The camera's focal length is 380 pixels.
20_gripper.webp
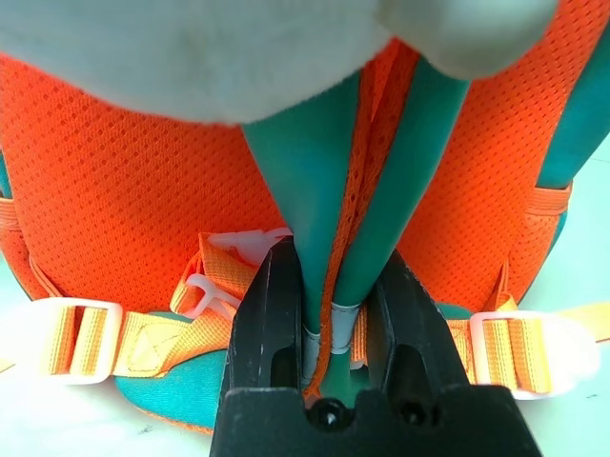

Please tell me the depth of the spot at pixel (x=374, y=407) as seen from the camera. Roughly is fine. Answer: 6 centimeters
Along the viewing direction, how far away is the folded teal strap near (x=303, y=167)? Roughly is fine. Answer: 8 centimeters
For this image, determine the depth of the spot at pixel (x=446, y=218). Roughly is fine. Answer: 12 centimeters
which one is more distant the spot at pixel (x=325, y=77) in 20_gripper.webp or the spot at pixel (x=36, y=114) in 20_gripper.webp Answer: The spot at pixel (x=36, y=114) in 20_gripper.webp
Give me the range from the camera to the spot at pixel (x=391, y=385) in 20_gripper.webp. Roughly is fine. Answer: 8 centimeters
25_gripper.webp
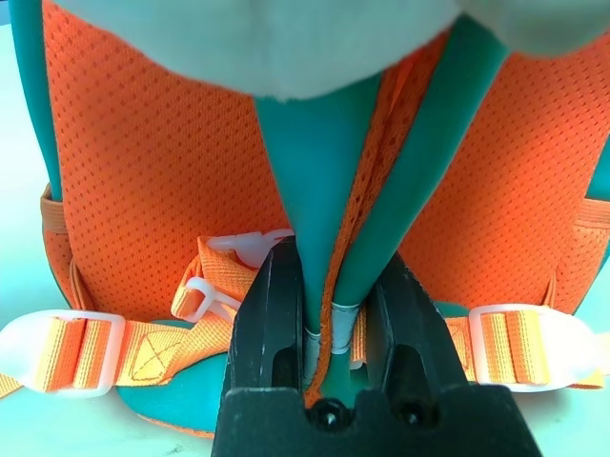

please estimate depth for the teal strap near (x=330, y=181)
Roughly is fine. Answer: 8 centimeters
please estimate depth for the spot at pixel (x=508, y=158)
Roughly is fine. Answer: 12 centimeters
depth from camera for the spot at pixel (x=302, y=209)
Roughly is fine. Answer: 9 centimeters
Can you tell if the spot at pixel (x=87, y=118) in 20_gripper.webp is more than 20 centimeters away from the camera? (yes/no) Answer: No
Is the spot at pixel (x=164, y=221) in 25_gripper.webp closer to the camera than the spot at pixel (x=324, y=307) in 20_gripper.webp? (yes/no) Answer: No
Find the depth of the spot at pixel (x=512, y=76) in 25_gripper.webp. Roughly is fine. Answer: 11 centimeters
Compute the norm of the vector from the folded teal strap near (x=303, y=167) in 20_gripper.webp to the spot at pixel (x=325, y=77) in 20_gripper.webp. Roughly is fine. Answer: 2 centimeters
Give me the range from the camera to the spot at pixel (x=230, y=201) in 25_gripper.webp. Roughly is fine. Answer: 13 centimeters
